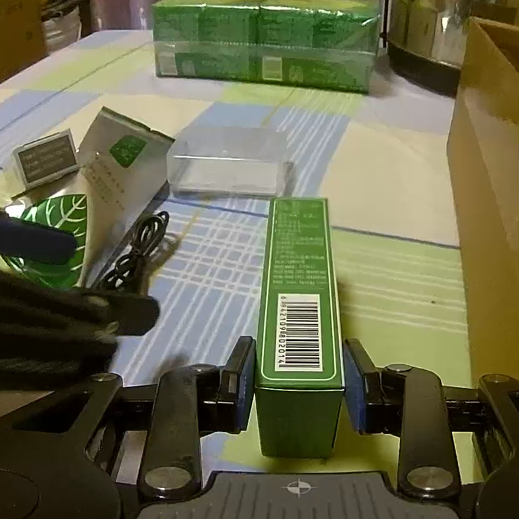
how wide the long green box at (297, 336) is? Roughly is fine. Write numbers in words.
one inch
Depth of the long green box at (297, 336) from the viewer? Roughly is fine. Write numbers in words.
five inches
